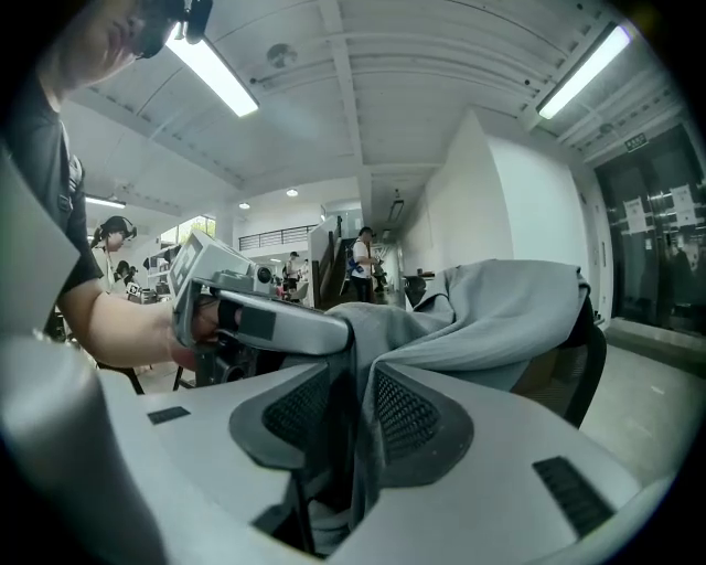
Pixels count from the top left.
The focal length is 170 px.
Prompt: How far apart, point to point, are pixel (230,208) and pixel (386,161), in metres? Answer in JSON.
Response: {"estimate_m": 2.822}

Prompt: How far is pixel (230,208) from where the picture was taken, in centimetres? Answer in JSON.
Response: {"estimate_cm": 252.6}

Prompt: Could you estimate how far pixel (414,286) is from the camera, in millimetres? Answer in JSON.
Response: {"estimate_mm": 1752}

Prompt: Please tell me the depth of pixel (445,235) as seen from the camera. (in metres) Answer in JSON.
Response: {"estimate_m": 2.407}

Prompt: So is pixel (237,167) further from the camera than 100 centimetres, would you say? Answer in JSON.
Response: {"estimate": true}

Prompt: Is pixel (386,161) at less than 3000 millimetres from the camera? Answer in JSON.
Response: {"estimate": true}

